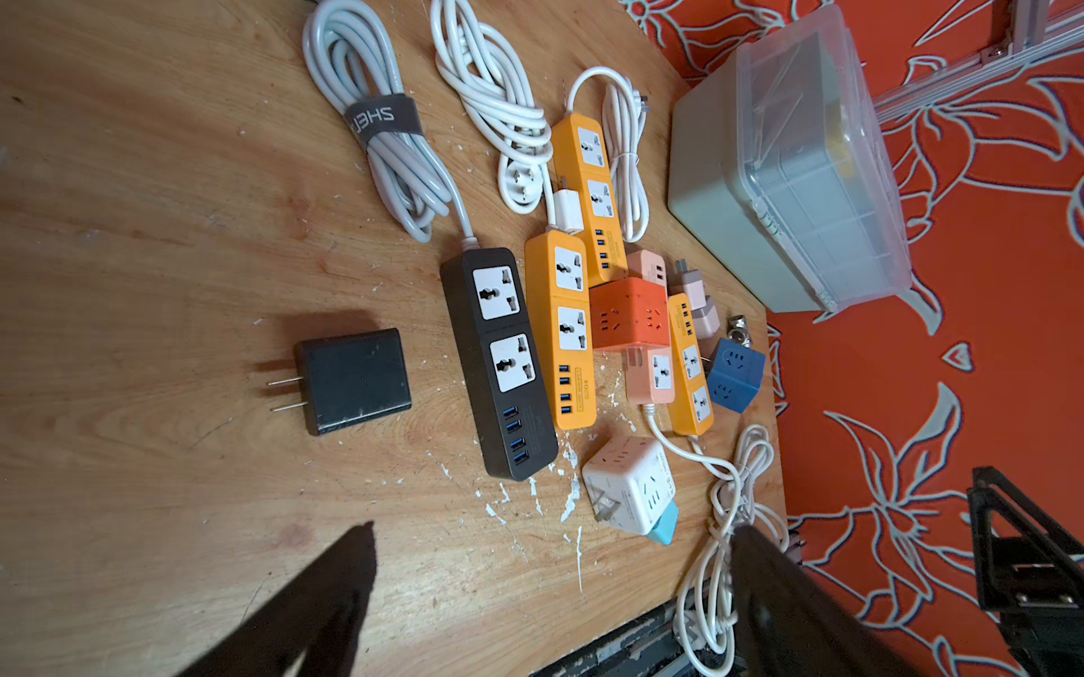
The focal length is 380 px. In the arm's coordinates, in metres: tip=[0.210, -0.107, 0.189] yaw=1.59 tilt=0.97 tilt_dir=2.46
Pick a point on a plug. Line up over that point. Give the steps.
Plug: pixel (480, 276)
Spot straight below the gripper: (341, 470)
Gap right in the picture ≈ 0.068 m
Gap up in the picture ≈ 0.119 m
Picture right, in the arm's axes = (cos(yaw), sin(yaw)) = (cos(1.59), sin(1.59)) = (-0.019, 1.000)
Picture up, in the arm's axes = (-sin(yaw), cos(yaw)) = (-1.000, -0.019)
Move = gap right · picture right + gap up · picture up = 0.068 · (-0.019, 1.000) + 0.119 · (-1.000, -0.019) = (-0.120, 0.066) m
Goal = tip + move = (0.210, -0.107) + (-0.120, 0.066) = (0.090, -0.041) m
Distance to move = √((-0.120)² + 0.066²) = 0.137 m
Lined up already (within 0.02 m)? 0.137 ≥ 0.02, so no
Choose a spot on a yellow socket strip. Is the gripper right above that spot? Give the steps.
Yellow socket strip: pixel (581, 165)
Spot straight below the gripper: (341, 470)
Gap right in the picture ≈ 0.173 m
Gap up in the picture ≈ 0.246 m
Picture right, in the arm's axes = (cos(yaw), sin(yaw)) = (cos(1.59), sin(1.59)) = (-0.019, 1.000)
Picture up, in the arm's axes = (-sin(yaw), cos(yaw)) = (-1.000, -0.019)
Move = gap right · picture right + gap up · picture up = 0.173 · (-0.019, 1.000) + 0.246 · (-1.000, -0.019) = (-0.249, 0.168) m
Goal = tip + move = (0.210, -0.107) + (-0.249, 0.168) = (-0.039, 0.061) m
Distance to move = √((-0.249)² + 0.168²) = 0.300 m
Lined up (within 0.02 m)? 0.300 ≥ 0.02, so no
